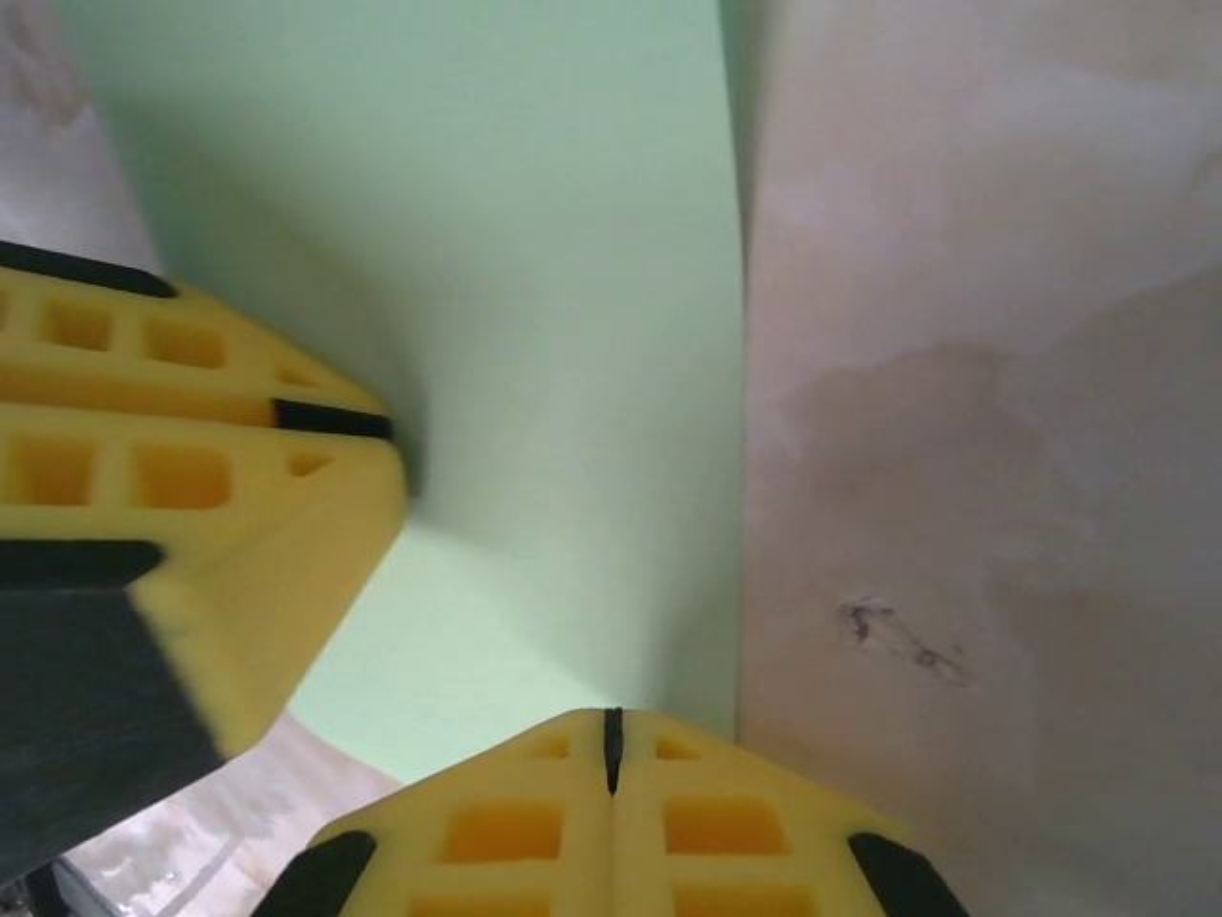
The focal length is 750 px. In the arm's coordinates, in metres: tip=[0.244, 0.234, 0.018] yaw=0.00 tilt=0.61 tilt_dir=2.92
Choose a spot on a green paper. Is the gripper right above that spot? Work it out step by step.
Green paper: pixel (468, 195)
Where the gripper would land: (650, 716)
Offset right in the image ≈ -0.026 m
Offset up in the image ≈ 0.065 m
Image right, in the arm's axes = (cos(yaw), sin(yaw)) = (cos(0.00), sin(0.00)) = (1.000, 0.000)
Image up, in the arm's axes = (-sin(yaw), cos(yaw)) = (0.000, 1.000)
Move = offset right * image right + offset up * image up = -0.026 * (1.000, 0.000) + 0.065 * (0.000, 1.000) = (-0.026, 0.065) m
Target = tip + move = (0.244, 0.234) + (-0.026, 0.065) = (0.218, 0.299) m
Distance to move = sqrt((-0.026)^2 + 0.065^2) = 0.070 m
Lined up (within 0.02 m)? 0.070 >= 0.02, so no
